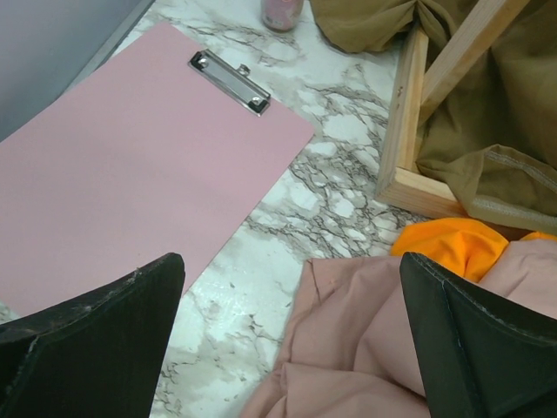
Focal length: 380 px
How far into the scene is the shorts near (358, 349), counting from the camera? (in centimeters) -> Roughly 31.3 cm from the viewpoint.
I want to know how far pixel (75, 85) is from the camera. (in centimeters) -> Maybe 40.2 cm.
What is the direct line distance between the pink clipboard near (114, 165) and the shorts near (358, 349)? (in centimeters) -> About 28.2 cm apart.
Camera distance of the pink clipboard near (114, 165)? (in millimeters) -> Looks like 374 mm.
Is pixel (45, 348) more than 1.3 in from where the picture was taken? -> yes
